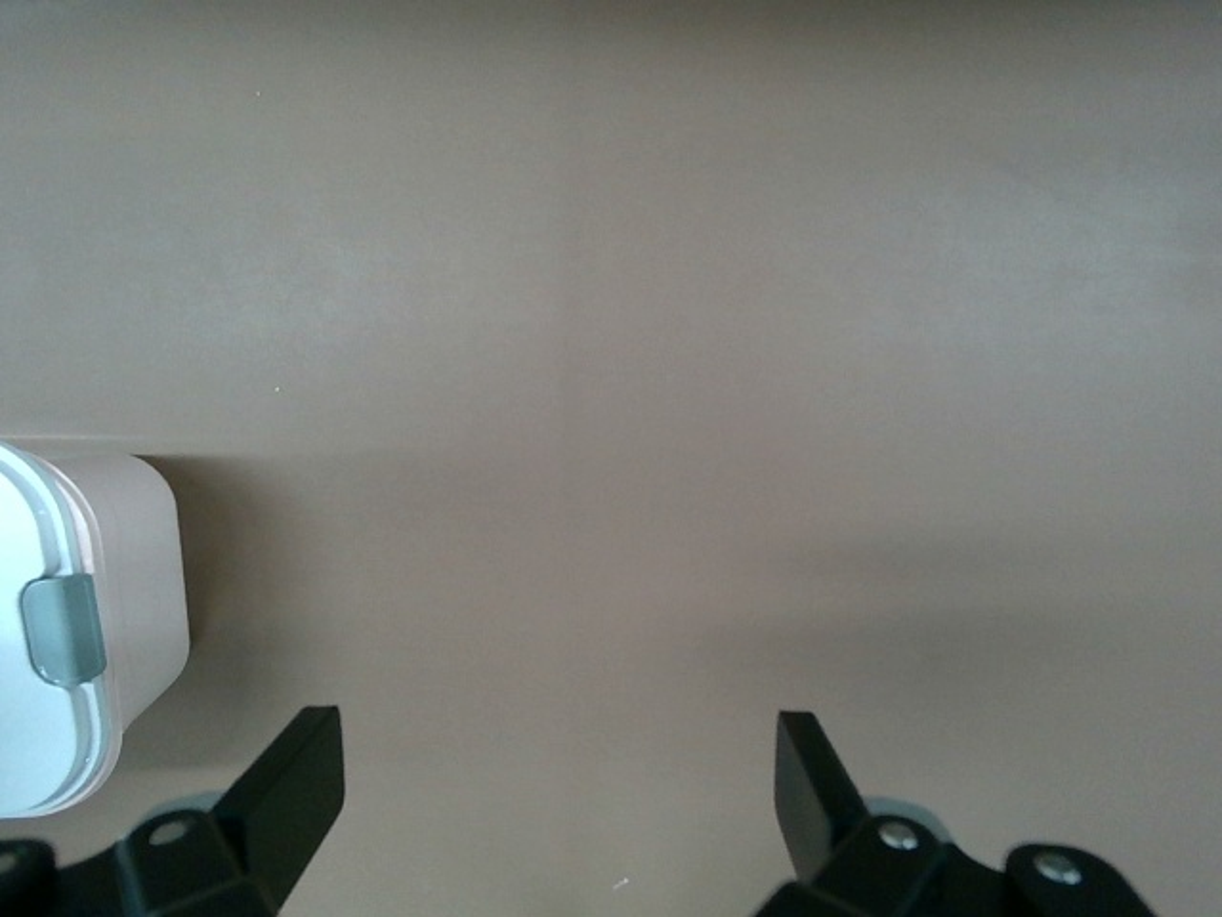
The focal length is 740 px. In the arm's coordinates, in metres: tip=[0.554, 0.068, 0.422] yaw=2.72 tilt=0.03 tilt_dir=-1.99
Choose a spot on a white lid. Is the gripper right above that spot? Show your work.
White lid: pixel (52, 648)
Where the gripper would land: (597, 493)
Error right in the image ≈ -0.313 m
Error up in the image ≈ -0.066 m
Image right, in the arm's axes = (cos(yaw), sin(yaw)) = (cos(2.72), sin(2.72)) = (-0.912, 0.409)
Image up, in the arm's axes = (-sin(yaw), cos(yaw)) = (-0.409, -0.912)
Move = error right × image right + error up × image up = -0.313 × (-0.912, 0.409) + (-0.066) × (-0.409, -0.912) = (0.312, -0.068) m
Target = tip + move = (0.554, 0.068) + (0.312, -0.068) = (0.866, 0.000) m
Distance to move = √(0.312² + (-0.068)²) = 0.319 m
Lined up (within 0.02 m)? 0.319 ≥ 0.02, so no
